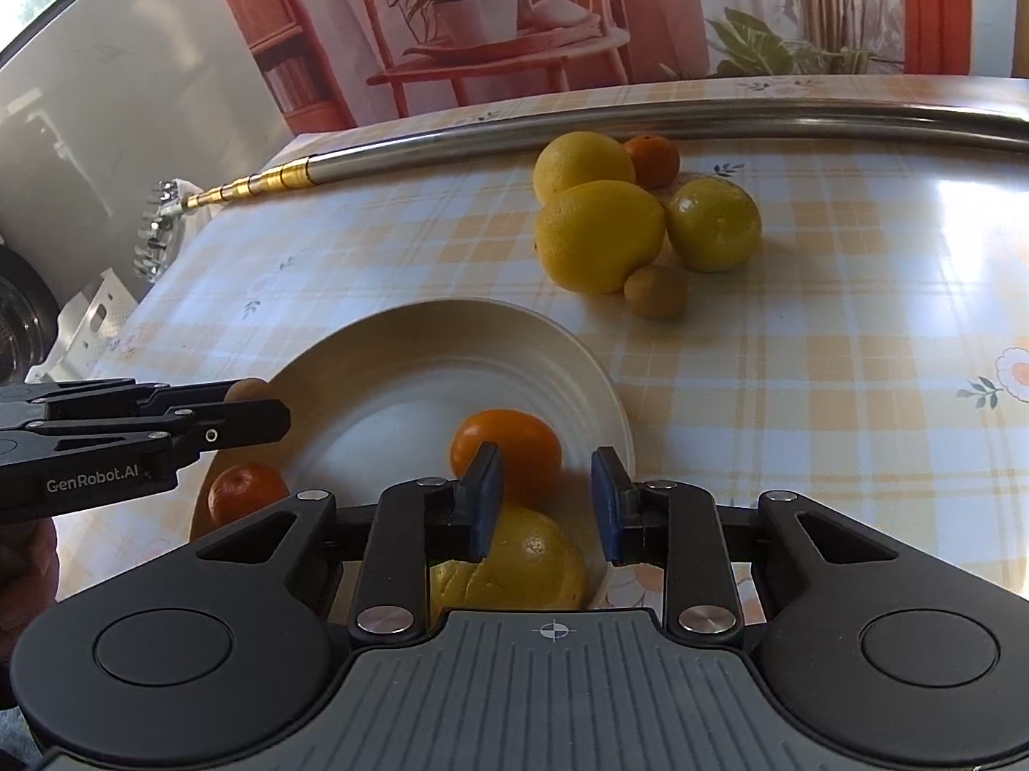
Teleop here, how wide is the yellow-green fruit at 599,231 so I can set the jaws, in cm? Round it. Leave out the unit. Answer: 6
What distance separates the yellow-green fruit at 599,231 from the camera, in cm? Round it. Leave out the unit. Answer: 26
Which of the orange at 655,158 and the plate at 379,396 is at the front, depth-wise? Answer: plate
